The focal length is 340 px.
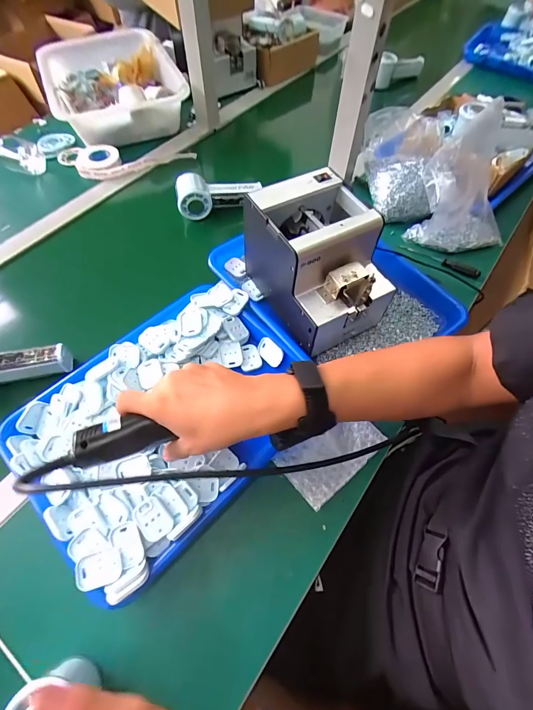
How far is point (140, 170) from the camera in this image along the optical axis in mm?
669

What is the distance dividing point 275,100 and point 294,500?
36.28 inches

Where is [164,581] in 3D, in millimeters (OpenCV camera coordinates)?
(-107, 240, 361)

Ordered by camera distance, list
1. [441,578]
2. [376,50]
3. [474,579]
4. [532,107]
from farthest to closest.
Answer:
[532,107]
[376,50]
[441,578]
[474,579]

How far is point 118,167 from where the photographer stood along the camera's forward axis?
2.111ft

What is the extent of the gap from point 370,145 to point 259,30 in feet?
1.68

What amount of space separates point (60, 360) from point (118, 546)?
0.780ft

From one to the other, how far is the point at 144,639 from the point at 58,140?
2.802ft

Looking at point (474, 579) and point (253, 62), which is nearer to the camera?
point (474, 579)

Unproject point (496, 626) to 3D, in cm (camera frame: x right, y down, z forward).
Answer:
(18.0, 21.2, 26.6)

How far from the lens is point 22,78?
146.2 centimetres

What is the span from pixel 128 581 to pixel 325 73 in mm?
1293

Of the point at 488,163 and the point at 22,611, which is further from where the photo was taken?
the point at 488,163

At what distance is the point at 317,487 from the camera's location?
1.280 feet

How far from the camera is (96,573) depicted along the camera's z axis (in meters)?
0.32

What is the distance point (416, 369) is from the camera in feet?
1.00

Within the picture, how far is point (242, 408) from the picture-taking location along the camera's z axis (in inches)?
11.60

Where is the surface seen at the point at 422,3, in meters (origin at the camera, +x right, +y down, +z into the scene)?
(0.618, -1.392, 1.350)

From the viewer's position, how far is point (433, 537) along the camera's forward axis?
35.5 cm

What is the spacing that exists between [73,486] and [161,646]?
0.21m

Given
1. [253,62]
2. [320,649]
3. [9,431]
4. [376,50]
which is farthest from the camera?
[253,62]

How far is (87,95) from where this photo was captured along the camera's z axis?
2.344ft
